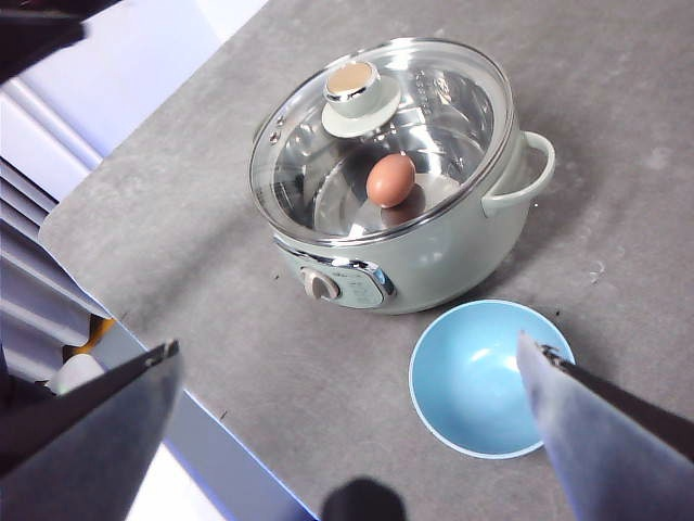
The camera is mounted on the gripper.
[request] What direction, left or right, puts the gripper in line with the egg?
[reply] right
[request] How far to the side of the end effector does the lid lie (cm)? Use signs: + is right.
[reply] +6.0
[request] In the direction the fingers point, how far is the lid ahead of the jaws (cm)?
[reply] 41.1
